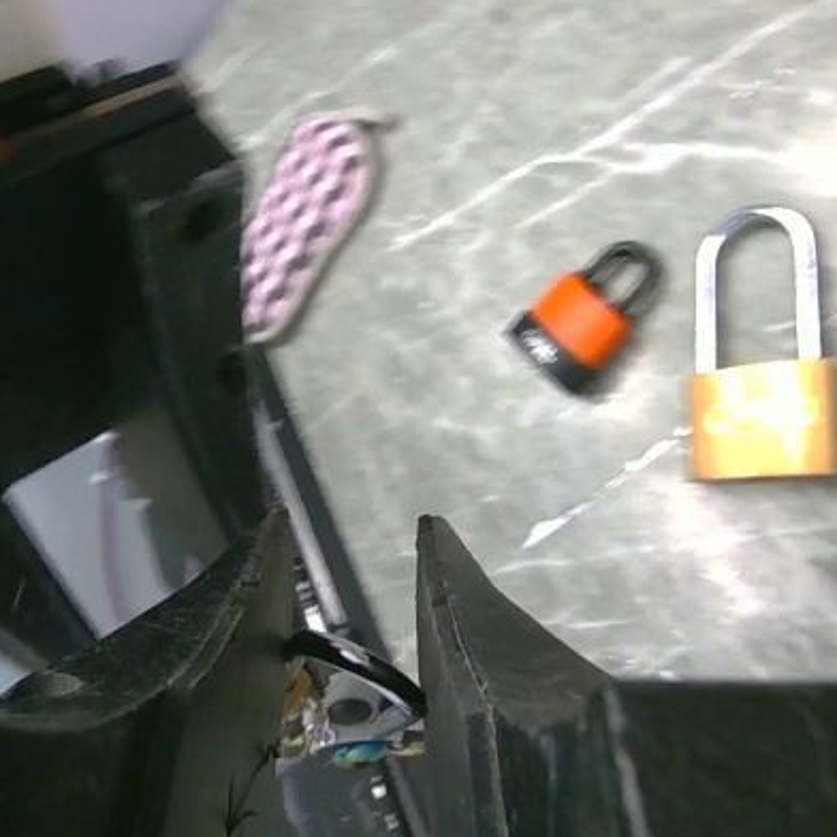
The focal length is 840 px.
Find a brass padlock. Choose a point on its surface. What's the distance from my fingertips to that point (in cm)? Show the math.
Where the fingertips would meet: pixel (354, 533), depth ≈ 14.9 cm
Brass padlock: pixel (761, 413), depth ≈ 32.7 cm
Forward = object depth − fingertip depth = 32.7 − 14.9 = 17.8 cm
Right of the fingertips ≈ 15.2 cm
Down from the fingertips ≈ -2.5 cm
Total distance = √(forward² + right² + down²) = √(17.8² + 15.2² + (-2.5)²) = 23.5 cm
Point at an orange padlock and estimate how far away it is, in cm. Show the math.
Location: (579, 321)
Edges: (540, 366), (655, 252)
Size in pixels = √((655 − 540)² + (366 − 252)²) = 162 px
Physical size ≈ 7.3 cm
Depth = focal length × physical size / size in pixels = 840 × 7.3 / 162 = 37.9 cm
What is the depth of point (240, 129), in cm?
62.4
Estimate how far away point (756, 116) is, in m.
0.361
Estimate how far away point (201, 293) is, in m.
0.140
